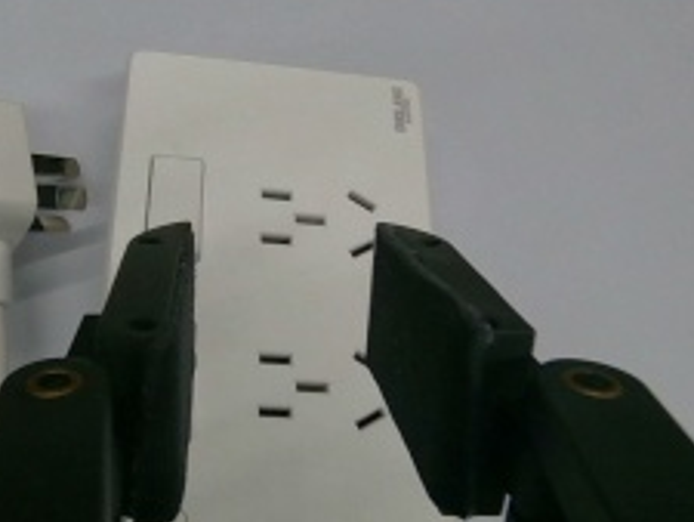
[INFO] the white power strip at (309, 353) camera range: 16.5 centimetres
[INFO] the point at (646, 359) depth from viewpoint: 22.4 centimetres
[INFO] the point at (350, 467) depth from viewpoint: 15.8 centimetres
